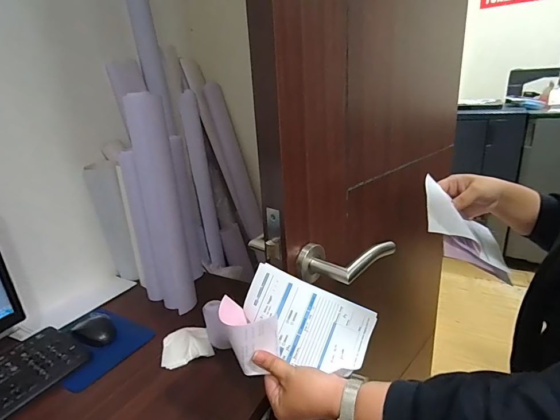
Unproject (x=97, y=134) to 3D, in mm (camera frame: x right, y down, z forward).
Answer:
(-464, -192, 888)

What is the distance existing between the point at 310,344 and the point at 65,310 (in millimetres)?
787

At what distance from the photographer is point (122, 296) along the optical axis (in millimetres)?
906

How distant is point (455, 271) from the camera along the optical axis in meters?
2.49

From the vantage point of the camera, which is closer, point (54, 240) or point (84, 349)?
point (84, 349)

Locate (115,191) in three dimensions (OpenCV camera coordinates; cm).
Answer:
(-44.0, -5.0, 93.1)

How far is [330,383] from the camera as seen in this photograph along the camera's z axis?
367 millimetres

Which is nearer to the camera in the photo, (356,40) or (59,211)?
(356,40)

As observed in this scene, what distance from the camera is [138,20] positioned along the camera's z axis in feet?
3.05

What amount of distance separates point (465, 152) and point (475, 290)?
925 millimetres

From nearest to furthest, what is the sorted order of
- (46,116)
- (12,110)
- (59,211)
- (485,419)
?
(485,419) → (12,110) → (46,116) → (59,211)

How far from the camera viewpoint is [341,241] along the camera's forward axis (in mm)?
526

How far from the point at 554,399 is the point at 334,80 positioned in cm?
38.8

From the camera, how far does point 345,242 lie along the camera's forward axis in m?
0.54

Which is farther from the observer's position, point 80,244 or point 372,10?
point 80,244

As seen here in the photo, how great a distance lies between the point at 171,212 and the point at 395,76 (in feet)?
1.81

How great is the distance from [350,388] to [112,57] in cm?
93.7

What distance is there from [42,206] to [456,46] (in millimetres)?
996

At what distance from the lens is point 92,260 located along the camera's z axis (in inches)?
38.07

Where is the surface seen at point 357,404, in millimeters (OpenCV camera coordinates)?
(77, 194, 343)

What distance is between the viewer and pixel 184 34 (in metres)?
1.12

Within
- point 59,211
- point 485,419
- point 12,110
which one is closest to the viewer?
point 485,419

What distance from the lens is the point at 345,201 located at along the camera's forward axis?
515 mm
